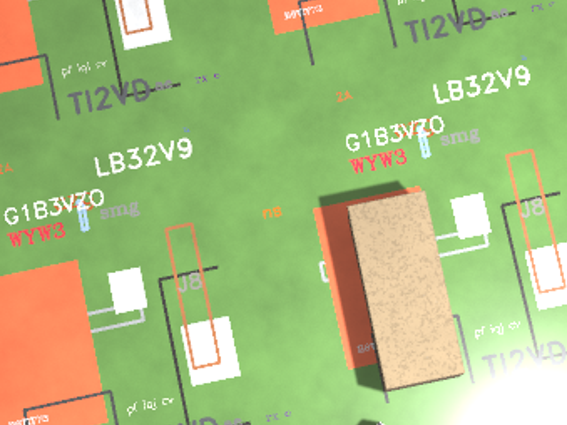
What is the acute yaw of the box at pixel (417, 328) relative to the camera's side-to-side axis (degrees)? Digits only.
79
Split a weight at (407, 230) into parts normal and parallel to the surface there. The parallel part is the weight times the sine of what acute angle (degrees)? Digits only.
0
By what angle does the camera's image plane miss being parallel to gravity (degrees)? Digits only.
78
